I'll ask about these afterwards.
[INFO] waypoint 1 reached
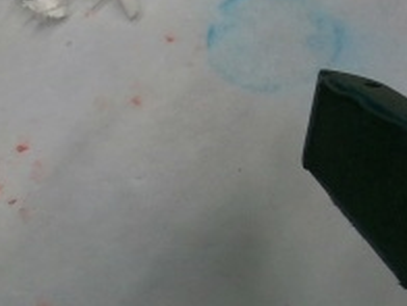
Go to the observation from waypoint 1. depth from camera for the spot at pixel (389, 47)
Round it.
I'd estimate 16 cm.
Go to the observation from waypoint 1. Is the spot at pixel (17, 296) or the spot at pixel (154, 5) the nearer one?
Looks like the spot at pixel (17, 296).
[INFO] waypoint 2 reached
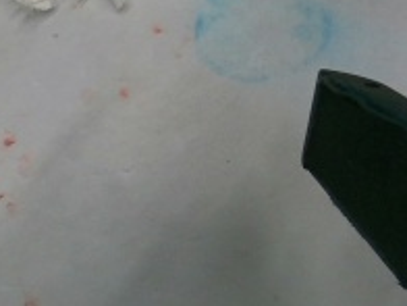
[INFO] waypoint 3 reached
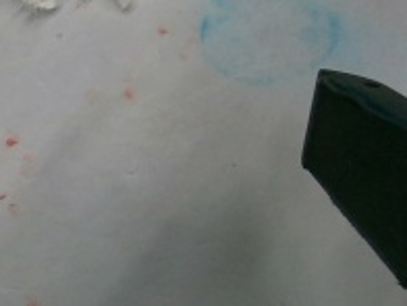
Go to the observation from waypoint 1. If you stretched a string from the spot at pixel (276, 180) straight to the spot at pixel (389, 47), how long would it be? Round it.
Roughly 6 cm in a straight line.
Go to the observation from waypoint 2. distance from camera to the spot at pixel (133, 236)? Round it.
I'd estimate 13 cm.
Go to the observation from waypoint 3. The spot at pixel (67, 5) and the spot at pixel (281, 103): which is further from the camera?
The more distant is the spot at pixel (67, 5).
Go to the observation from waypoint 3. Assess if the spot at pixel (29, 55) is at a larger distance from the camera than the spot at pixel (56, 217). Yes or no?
yes
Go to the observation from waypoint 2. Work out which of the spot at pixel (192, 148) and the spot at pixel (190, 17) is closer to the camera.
The spot at pixel (192, 148) is closest.
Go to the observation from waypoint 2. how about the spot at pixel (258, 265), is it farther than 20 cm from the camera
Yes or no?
no
